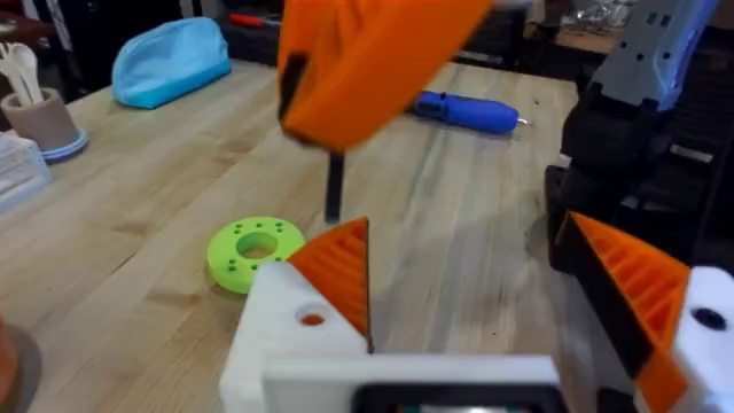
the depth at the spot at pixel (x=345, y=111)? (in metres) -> That's 0.10 m.
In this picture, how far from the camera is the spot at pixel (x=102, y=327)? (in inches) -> Approximately 13 in.
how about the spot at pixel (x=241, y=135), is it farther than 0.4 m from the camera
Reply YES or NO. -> YES.
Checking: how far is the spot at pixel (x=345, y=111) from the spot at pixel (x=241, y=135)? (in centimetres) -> That's roughly 52 cm.
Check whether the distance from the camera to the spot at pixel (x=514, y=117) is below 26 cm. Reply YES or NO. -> NO.
